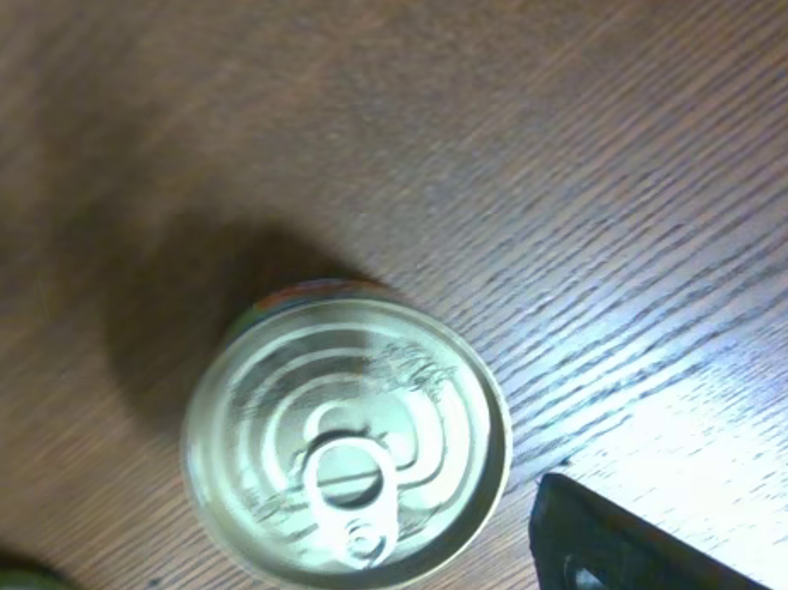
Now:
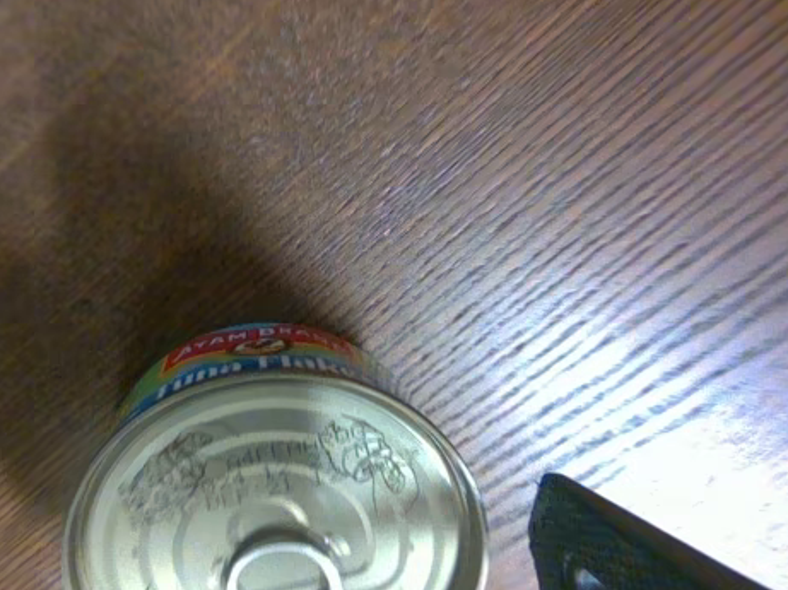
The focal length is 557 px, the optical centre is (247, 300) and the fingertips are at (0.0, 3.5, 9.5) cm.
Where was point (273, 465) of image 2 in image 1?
[345, 375]
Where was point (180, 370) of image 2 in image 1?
[272, 305]
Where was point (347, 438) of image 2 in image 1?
[403, 355]
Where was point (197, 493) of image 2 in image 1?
[287, 395]
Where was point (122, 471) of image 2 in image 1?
[232, 375]
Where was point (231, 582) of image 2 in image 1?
[309, 468]
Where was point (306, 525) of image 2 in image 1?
[369, 426]
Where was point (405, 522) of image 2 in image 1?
[446, 427]
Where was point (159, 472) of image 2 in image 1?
[259, 378]
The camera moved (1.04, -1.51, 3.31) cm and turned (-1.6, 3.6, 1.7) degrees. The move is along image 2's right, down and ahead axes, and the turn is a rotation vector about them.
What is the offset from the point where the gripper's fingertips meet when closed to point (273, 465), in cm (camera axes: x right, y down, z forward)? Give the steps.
Match in image 1: (345, 375)
Lens distortion: small
Corrected for the turn = (345, 375) rotated by (1.6, -3.6, -1.7) degrees = (311, 356)
Disparity in y = 356 - 465 = -109 px
Pixels from centre = 356 - 300 = 56 px
Depth = (focal length * move down - pixels from centre * move ahead) / disparity = (557 * (-1.51) - 56 * 3.31) / (-109) = (-841.07 - 185.36) / (-109) = -1026.43 / (-109) = 9.4 cm
Right of the camera = (x - centre x) * depth / focal length = (273 - 247) * 9.4 / 557 = 0.4 cm
Down from the camera = (y - centre y) * depth / focal length = (465 - 300) * 9.4 / 557 = 2.8 cm
Offset = (right, down, depth) - fingertips = (0.4, 2.8, 9.4) - (0.0, 3.5, 9.5) = (0.4, -0.7, -0.1) cm
Would the fingertips close on that exact spot? yes
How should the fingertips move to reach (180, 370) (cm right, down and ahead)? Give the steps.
Match in image 1: (272, 305)
Lens distortion: small
Corrected for the turn = (272, 305) rotated by (1.6, -3.6, -1.7) degrees = (237, 289)
Disparity in y = 289 - 370 = -81 px
Pixels from centre = 289 - 300 = -11 px
Depth = (focal length * move down - pixels from centre * move ahead) / disparity = (557 * (-1.51) - (-11) * 3.31) / (-81) = (-841.07 - (-36.41)) / (-81) = -804.66 / (-81) = 9.9 cm
Right of the camera = (x - centre x) * depth / focal length = (180 - 247) * 9.9 / 557 = -1.2 cm
Down from the camera = (y - centre y) * depth / focal length = (370 - 300) * 9.9 / 557 = 1.2 cm
Offset = (right, down, depth) - fingertips = (-1.2, 1.2, 9.9) - (0.0, 3.5, 9.5) = (-1.2, -2.3, 0.4) cm
Would the fingertips close on that exact spot? no
